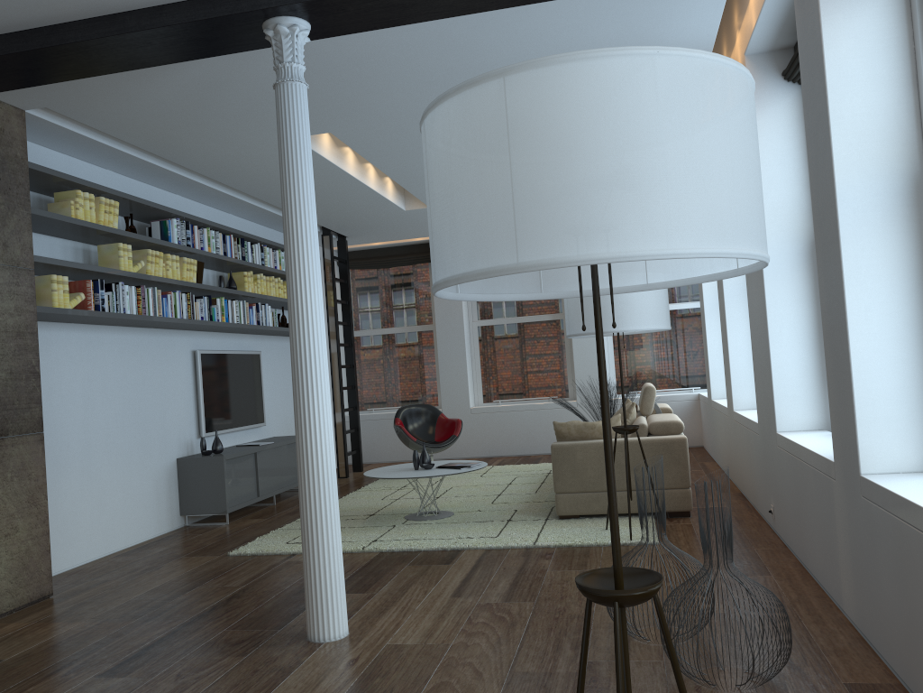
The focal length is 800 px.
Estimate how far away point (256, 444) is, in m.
7.983
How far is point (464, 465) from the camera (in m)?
6.528
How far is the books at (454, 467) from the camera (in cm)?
651.5
